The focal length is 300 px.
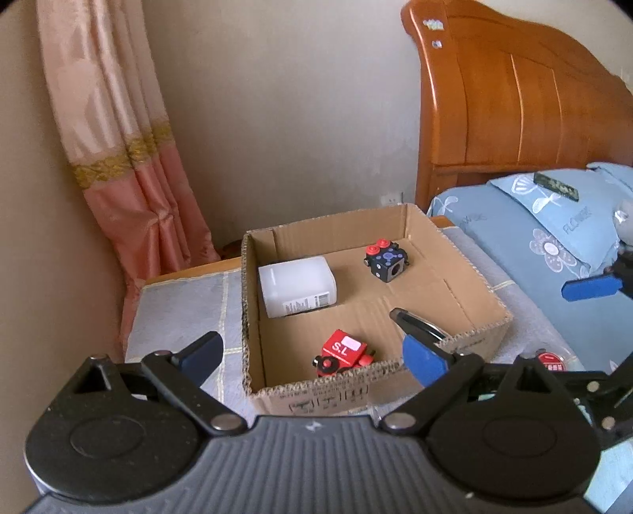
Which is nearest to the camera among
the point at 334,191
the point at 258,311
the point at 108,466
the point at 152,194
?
the point at 108,466

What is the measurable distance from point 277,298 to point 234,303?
97mm

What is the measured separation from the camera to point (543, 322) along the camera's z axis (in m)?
0.304

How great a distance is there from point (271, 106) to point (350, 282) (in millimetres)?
632

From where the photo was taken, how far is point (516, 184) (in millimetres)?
703

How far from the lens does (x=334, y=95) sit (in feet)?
2.522

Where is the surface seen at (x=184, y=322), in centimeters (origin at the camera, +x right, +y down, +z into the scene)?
(-17.3, 7.5, 36.5)

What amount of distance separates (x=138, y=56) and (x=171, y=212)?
366 millimetres

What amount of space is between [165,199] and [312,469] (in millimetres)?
624

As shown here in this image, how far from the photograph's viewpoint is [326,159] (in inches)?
35.23

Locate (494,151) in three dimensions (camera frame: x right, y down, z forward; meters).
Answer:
(0.571, -0.360, 0.750)

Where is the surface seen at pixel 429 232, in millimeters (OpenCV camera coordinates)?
(158, -45, 381)

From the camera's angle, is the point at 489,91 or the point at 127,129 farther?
the point at 489,91

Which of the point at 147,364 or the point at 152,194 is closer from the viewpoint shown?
the point at 147,364

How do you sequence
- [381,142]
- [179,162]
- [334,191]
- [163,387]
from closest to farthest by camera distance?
1. [163,387]
2. [179,162]
3. [381,142]
4. [334,191]

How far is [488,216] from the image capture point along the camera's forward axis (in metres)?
0.680

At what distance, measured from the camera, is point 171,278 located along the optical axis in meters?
0.447

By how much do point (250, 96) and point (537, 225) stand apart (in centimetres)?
88.2

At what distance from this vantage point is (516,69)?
0.633 metres

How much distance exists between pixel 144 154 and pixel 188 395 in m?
0.554

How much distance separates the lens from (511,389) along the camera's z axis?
0.202 feet

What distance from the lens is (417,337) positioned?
12.6 cm

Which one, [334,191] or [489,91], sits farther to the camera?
[334,191]
